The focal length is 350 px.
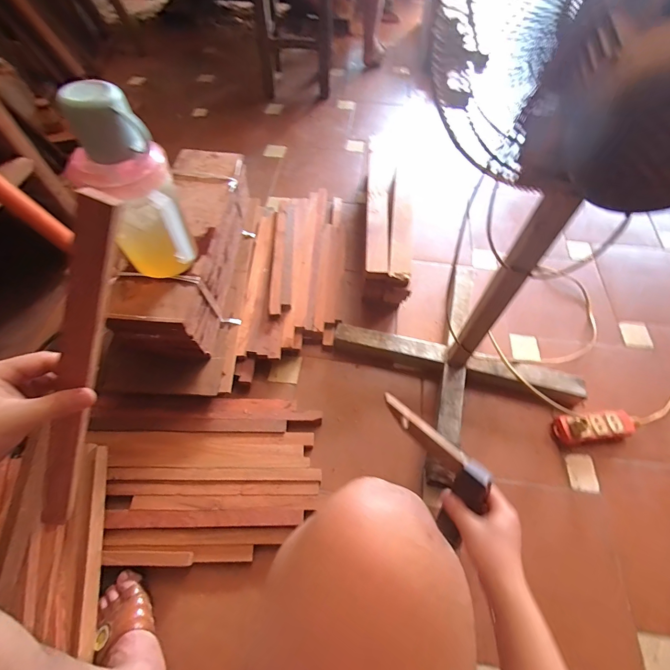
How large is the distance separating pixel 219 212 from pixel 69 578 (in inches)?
28.47

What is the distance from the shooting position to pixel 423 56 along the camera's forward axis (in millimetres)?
1725

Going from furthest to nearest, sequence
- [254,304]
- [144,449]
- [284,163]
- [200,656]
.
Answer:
[284,163]
[254,304]
[144,449]
[200,656]

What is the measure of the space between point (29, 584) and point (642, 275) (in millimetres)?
1615

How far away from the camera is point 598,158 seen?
308 millimetres

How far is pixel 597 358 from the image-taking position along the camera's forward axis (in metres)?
0.93

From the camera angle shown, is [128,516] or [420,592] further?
[128,516]

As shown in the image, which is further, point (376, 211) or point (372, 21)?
point (372, 21)

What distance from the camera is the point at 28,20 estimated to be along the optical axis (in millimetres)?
1357

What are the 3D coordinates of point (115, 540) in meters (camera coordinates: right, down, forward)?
(-0.401, 0.374, 0.640)

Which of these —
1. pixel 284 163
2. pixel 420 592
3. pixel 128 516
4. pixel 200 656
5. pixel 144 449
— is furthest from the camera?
pixel 284 163

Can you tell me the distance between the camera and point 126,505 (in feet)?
2.25

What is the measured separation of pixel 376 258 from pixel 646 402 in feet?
2.42

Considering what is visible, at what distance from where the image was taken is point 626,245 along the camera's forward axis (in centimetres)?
110.1

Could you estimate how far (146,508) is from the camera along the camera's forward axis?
682 millimetres

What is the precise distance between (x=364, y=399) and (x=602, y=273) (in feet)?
2.82

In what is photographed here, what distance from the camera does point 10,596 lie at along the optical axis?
525 mm

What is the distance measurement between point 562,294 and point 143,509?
115.4cm

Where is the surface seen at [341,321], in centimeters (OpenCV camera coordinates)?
(1.7, -3.5, 91.6)

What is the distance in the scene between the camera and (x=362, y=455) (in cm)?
75.1

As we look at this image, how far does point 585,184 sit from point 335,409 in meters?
0.62

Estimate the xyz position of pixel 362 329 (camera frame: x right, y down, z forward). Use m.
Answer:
(0.071, -0.014, 0.888)

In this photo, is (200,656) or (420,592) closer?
(420,592)
